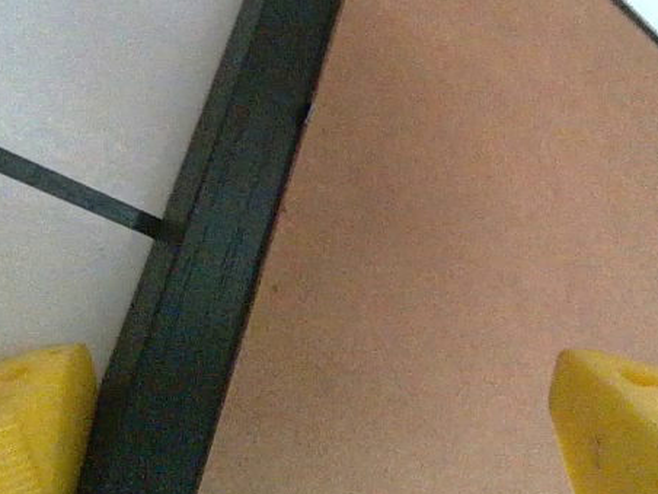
(1) How much left-right adjustment before the fingers are lined up with the plain brown fibreboard backing board located at (517, 188)? In mm, please. Roughly is fine.
Solution: right: 58 millimetres
(2) Along the approach axis only, how far from the fingertips to the plain brown fibreboard backing board located at (517, 188)? In mm, please. Roughly is fine.
Solution: approx. 82 millimetres
